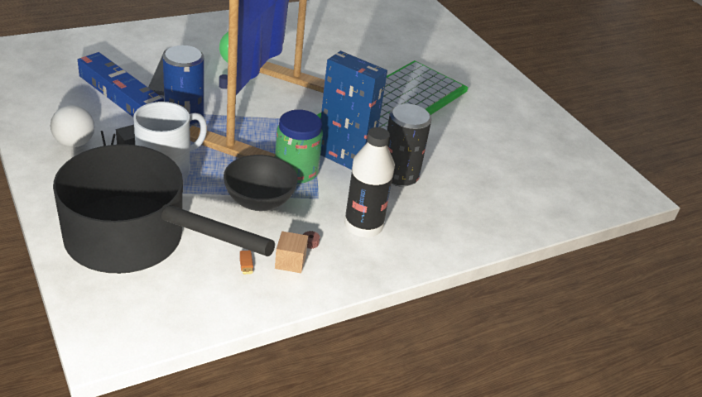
**Question:** What's the camera's distance to the can seen at (x=407, y=141)? Give it in m. Answer in a sentence.
**Answer:** The can seen at (x=407, y=141) has a depth from the camera of 1.26 m.

**Question:** what is distance of the jar seen at (x=300, y=142) to the camera
Give it in m. Answer in a sentence.
**Answer:** The jar seen at (x=300, y=142) has a depth from the camera of 1.25 m.

**Question:** The point at (x=223, y=120) and the point at (x=93, y=224): which is further from the camera? Answer in a sentence.
**Answer:** Of the pair the point at (x=223, y=120) and the point at (x=93, y=224), the one farther out is the point at (x=223, y=120).

